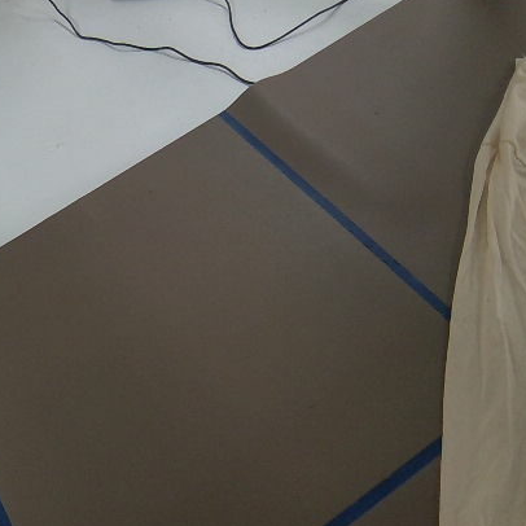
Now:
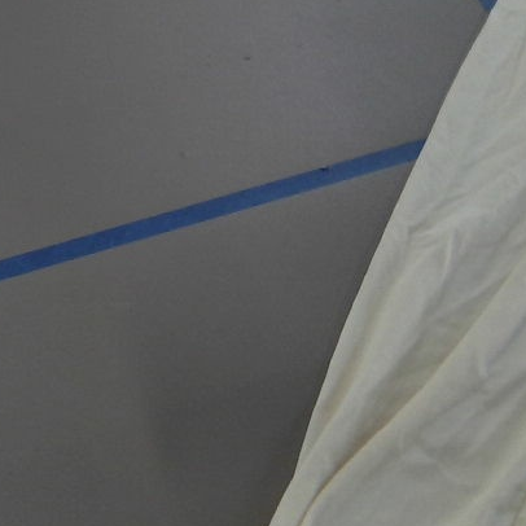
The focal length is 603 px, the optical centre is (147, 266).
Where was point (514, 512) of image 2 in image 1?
out of view
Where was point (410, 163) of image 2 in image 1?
[439, 459]
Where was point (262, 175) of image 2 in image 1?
[354, 490]
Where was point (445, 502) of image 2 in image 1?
out of view
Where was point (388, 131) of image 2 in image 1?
[420, 434]
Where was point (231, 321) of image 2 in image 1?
out of view
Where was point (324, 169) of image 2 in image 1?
[390, 474]
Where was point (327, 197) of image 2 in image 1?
[399, 496]
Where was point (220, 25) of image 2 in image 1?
[289, 379]
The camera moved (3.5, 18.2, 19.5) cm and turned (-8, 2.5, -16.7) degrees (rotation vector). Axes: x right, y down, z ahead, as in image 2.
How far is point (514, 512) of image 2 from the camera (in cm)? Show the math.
Same point in image 1: out of view, so can't triangulate
Depth by eye ~ 21.5 cm
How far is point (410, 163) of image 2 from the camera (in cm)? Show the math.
Same point in image 1: (439, 459)
Lens distortion: small
Without the rotation = (439, 459) rotated by (8, -2.5, 16.7) degrees = (345, 435)
Parallax in y = 435 - 163 = 272 px
Pixels from centre = 435 - 266 = 169 px
Depth = (focal length * move down - pixels from centre * move ahead) / parallax = (603 * 18.2 - 169 * 19.5) / 272 = (10974.6 - 3295.5) / 272 = 7679.1 / 272 = 28.2 cm
